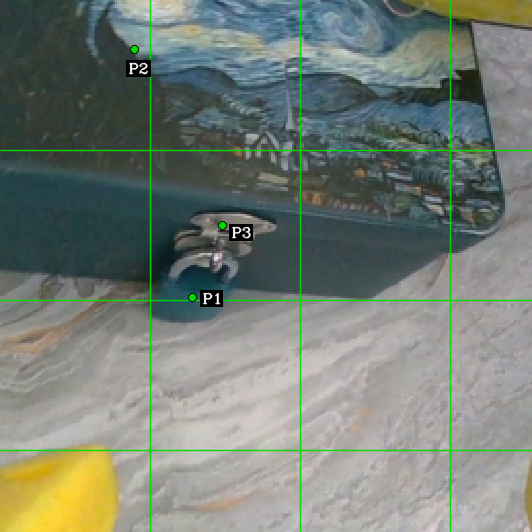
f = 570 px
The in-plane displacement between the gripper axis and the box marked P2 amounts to 4.8 centimetres left and 6.0 centimetres up.
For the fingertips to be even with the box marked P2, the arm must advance 8.5 centimetres.
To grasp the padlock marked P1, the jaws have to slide left.
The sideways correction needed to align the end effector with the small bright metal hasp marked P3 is 2.6 centimetres left.
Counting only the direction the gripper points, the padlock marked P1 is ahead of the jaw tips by 8.9 centimetres.
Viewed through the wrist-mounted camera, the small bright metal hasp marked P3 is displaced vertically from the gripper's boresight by 1.6 centimetres up.
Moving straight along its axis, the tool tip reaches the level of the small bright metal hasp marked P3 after 7.3 centimetres.
